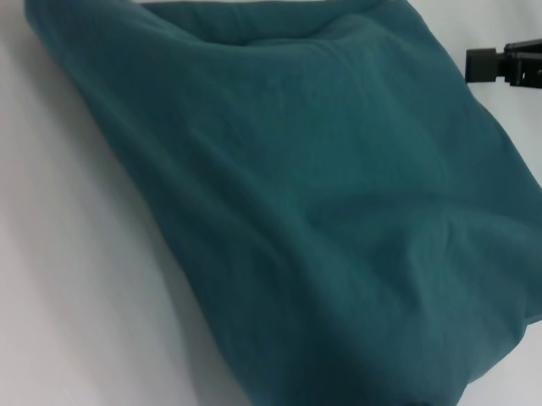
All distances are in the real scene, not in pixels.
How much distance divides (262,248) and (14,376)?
0.09 m

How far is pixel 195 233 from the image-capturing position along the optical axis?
184 mm

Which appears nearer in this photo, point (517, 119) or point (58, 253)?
point (58, 253)

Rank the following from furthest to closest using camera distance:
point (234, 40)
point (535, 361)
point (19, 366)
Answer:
point (535, 361) > point (234, 40) > point (19, 366)

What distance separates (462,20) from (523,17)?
0.441 feet

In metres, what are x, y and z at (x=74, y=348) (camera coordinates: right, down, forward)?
(-0.063, 0.047, 0.173)

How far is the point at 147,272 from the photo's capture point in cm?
19.5

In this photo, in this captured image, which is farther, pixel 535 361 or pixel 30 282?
pixel 535 361

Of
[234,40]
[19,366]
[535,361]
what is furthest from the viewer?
[535,361]

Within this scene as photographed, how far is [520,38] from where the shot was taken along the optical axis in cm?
49.3

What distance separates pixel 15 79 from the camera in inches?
7.27

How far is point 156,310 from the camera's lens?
193mm

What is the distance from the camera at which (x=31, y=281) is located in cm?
17.1

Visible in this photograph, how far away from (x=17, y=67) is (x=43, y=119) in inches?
0.82

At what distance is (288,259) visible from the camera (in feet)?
0.61

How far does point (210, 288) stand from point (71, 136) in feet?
0.25

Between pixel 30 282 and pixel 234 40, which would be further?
pixel 234 40

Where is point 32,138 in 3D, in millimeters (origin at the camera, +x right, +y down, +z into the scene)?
(-82, -24, 183)

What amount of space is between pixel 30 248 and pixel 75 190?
0.03 meters

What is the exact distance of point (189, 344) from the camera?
0.648 feet

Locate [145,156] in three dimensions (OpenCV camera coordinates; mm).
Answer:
(-43, -18, 183)

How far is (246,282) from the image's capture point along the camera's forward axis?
0.19 metres

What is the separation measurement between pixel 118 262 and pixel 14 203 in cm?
4.0
